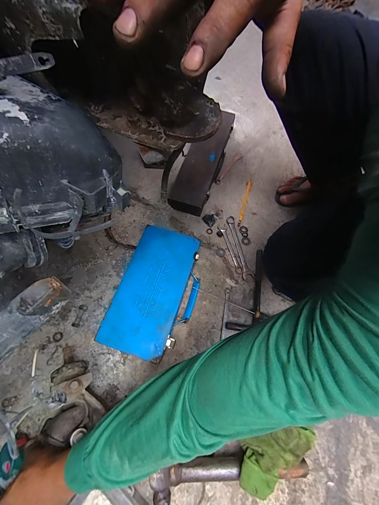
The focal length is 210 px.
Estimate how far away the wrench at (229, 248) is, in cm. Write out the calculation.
Edge pixels: (221, 227), (241, 275)
Real size parallel to the image plane ≈ 15.1 cm
Size in pixels = √((241 − 221)² + (275 − 227)²) = 52 px
Depth = focal length × real size / size in pixels = 210 × 15.1 / 52 = 61.0 cm
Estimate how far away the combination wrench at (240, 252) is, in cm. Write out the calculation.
Edge pixels: (227, 217), (247, 275)
Real size parallel to the image plane ≈ 17.9 cm
Size in pixels = √((247 − 227)² + (275 − 217)²) = 61 px
Depth = focal length × real size / size in pixels = 210 × 17.9 / 61 = 61.6 cm
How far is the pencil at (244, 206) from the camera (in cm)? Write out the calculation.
Edge pixels: (250, 180), (238, 226)
Real size parallel to the image plane ≈ 15.5 cm
Size in pixels = √((250 − 238)² + (226 − 180)²) = 48 px
Depth = focal length × real size / size in pixels = 210 × 15.5 / 48 = 67.8 cm
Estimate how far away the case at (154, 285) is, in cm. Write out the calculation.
Edge pixels: (184, 234), (130, 354)
Real size parallel to the image plane ≈ 32.8 cm
Size in pixels = √((184 − 130)² + (354 − 234)²) = 132 px
Depth = focal length × real size / size in pixels = 210 × 32.8 / 132 = 52.2 cm
